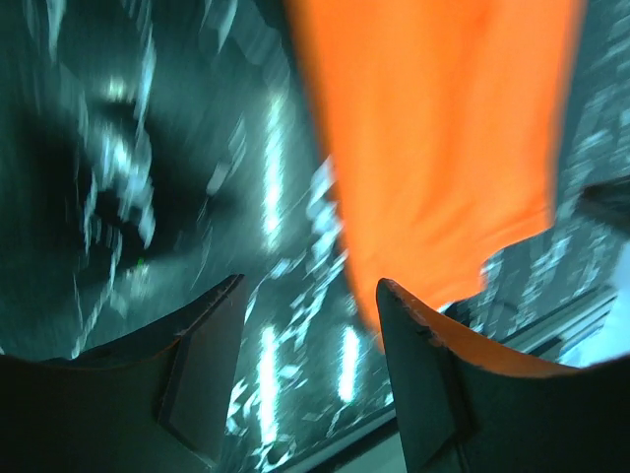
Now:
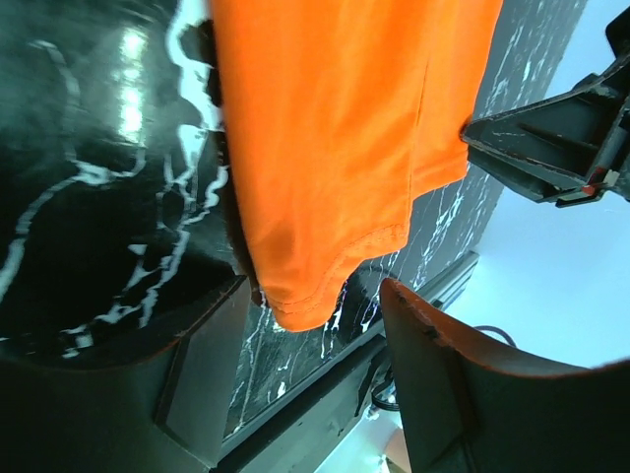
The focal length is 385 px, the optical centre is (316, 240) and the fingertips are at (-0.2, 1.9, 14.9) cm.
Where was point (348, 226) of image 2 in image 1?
[431, 279]
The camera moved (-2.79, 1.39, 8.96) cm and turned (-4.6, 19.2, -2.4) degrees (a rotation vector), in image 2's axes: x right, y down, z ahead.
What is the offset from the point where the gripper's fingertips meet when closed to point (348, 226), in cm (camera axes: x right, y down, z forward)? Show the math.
Same point in image 1: (431, 279)
Lens distortion: small
Corrected for the turn = (431, 279) rotated by (4.6, -19.2, 2.4) degrees = (297, 249)
Disparity in x = 297 - 348 = -51 px
Pixels from centre = 297 - 316 = -19 px
Depth = (focal length * move right - pixels from centre * move ahead) / disparity = (385 * (-2.79) - (-19) * 8.96) / (-51) = (-1074.15 - (-170.24)) / (-51) = -903.91 / (-51) = 17.7 cm
Right of the camera = (x - centre x) * depth / focal length = (348 - 316) * 17.7 / 385 = 1.5 cm
Down from the camera = (y - centre y) * depth / focal length = (226 - 240) * 17.7 / 385 = -0.6 cm
From the fingertips = (right, down, depth) - fingertips = (1.5, -0.6, 17.7) - (-0.2, 1.9, 14.9) = (1.7, -2.5, 2.8) cm
Between the fingers? no
